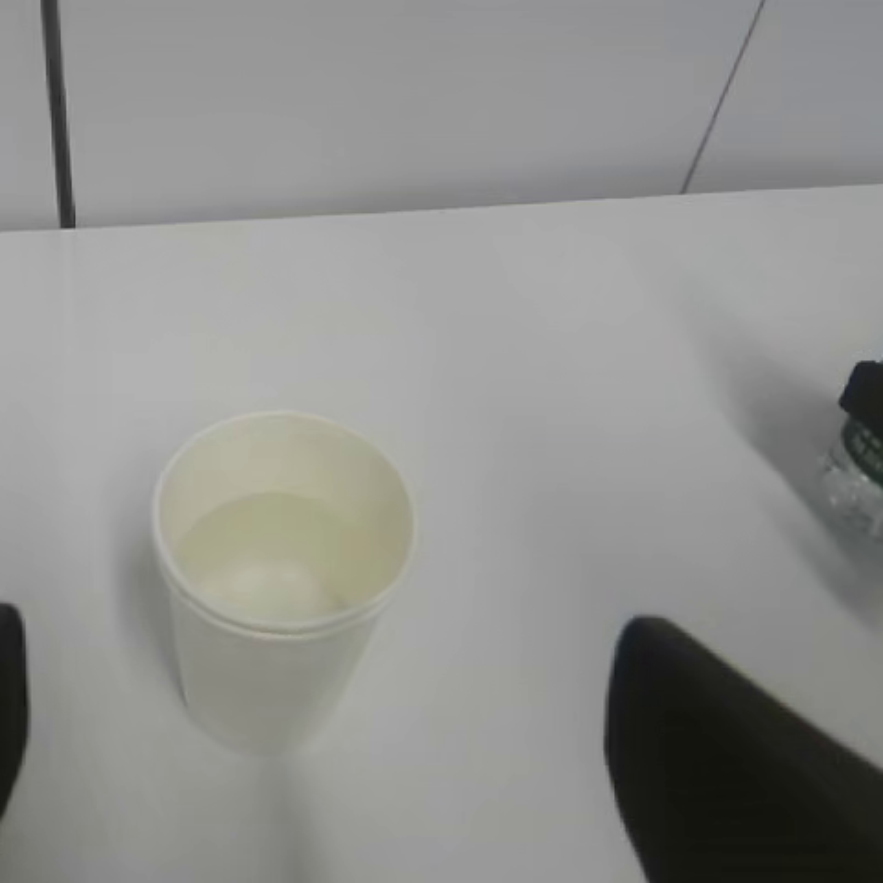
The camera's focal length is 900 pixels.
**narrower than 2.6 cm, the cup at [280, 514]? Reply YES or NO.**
NO

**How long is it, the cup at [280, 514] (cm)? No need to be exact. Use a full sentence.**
In the real world, the longest dimension of the cup at [280, 514] is about 9 cm.

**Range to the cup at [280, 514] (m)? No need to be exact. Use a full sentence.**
The distance from the camera to the cup at [280, 514] is 0.28 m.

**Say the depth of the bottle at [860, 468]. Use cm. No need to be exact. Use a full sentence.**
The camera is separated from the bottle at [860, 468] by 36 cm.

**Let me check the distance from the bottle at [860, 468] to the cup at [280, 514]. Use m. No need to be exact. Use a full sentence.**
The cup at [280, 514] lies at a distance from the bottle at [860, 468] of about 0.24 m.

